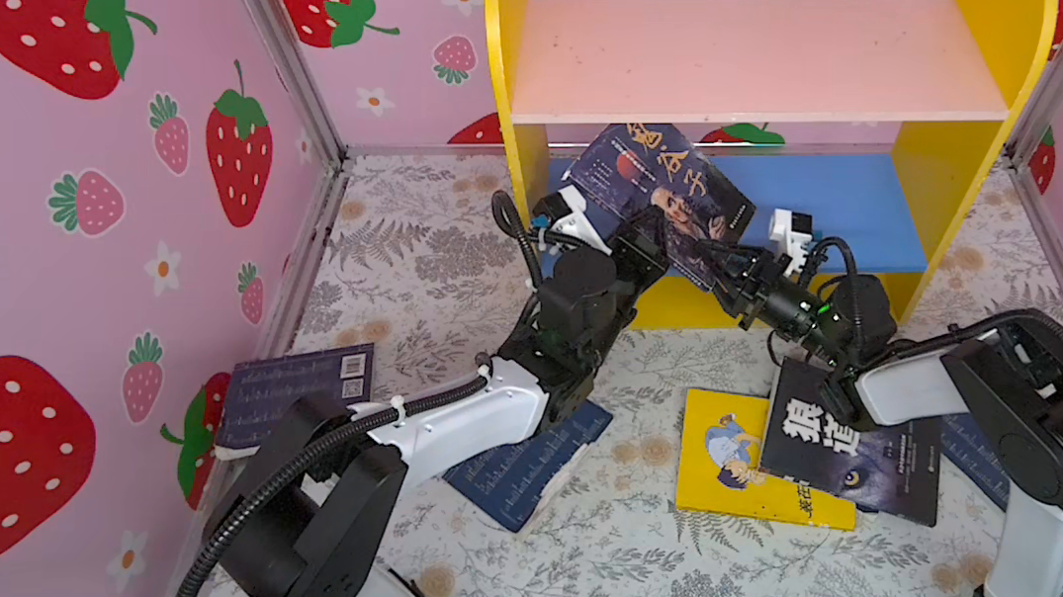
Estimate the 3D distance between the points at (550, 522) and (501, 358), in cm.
31.7
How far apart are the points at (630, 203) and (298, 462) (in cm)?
46.4
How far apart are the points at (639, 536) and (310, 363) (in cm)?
49.7
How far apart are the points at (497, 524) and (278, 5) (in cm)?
78.3
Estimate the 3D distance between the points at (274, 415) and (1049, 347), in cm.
88.0
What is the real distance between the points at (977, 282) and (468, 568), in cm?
80.3
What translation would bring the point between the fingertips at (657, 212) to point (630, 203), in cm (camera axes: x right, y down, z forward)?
-3.1, -1.0, -1.5
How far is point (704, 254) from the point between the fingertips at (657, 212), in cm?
7.3
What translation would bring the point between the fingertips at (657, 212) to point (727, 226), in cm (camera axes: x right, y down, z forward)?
8.6, 1.8, 4.1
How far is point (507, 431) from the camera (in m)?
0.610
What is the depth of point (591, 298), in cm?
63.4
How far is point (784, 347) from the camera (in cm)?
100.4
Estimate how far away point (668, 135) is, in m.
0.874
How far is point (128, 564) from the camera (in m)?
0.779
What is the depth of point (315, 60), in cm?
113.4
